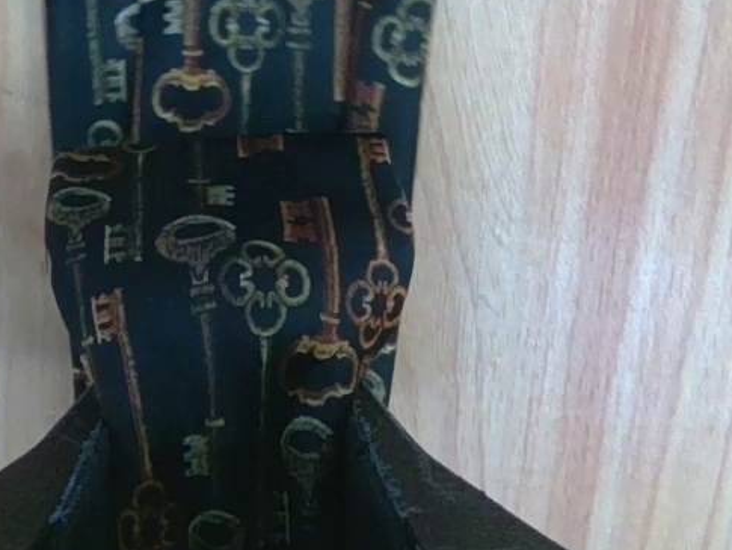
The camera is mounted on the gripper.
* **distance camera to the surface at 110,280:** 4.9 inches
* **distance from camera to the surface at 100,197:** 5.3 inches
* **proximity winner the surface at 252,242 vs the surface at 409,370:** The surface at 252,242
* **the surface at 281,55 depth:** 5.7 inches
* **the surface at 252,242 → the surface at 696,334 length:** 3.0 inches
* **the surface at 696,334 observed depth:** 6.4 inches
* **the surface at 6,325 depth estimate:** 6.2 inches
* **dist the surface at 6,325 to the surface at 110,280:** 1.7 inches
